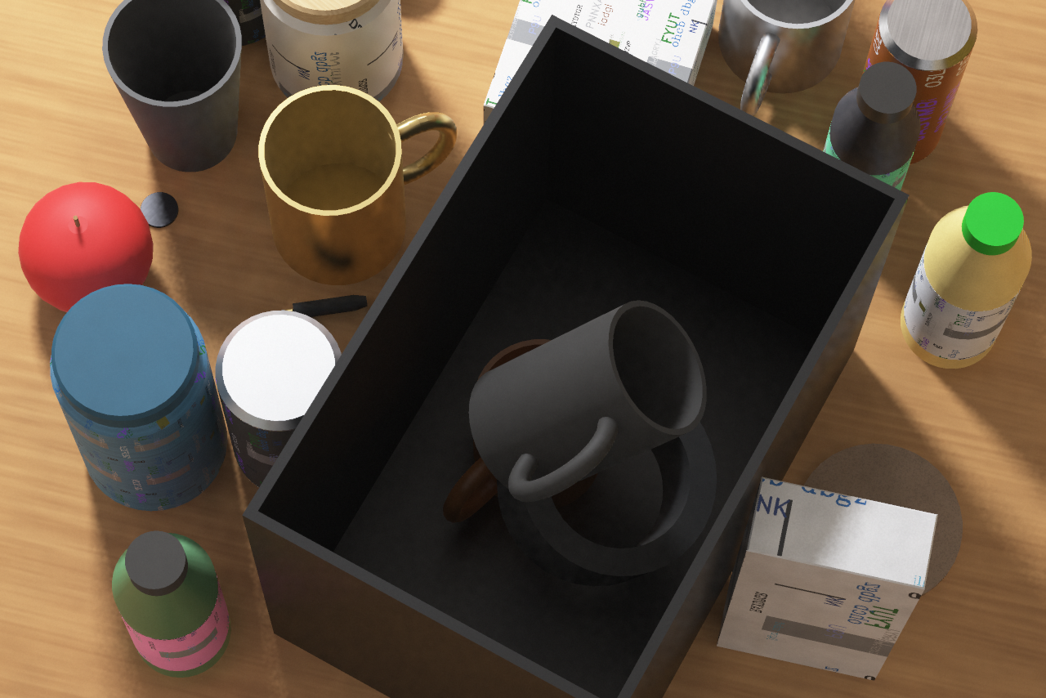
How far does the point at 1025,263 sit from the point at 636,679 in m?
0.347

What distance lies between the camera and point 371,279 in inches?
63.47

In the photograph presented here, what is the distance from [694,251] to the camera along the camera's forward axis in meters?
1.582

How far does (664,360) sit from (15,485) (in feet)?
1.298

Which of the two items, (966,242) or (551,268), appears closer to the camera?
(966,242)

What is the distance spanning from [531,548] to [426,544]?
0.368 feet

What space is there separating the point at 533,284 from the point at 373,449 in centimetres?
15.3

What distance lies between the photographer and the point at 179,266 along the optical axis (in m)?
1.613

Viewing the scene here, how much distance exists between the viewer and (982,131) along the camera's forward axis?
5.411 ft

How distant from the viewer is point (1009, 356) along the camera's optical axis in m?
1.602

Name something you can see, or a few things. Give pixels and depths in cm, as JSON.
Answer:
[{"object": "bottle", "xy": [967, 282], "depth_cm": 149.3}]

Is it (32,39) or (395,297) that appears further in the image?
(32,39)

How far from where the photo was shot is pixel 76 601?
5.068 ft

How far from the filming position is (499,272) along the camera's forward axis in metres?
1.605

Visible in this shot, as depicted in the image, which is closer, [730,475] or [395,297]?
[395,297]

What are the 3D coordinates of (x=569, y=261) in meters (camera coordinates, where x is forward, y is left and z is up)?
(1.614, -0.026, 0.050)

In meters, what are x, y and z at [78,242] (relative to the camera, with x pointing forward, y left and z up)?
(1.545, 0.241, 0.058)

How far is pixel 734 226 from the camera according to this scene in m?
1.525
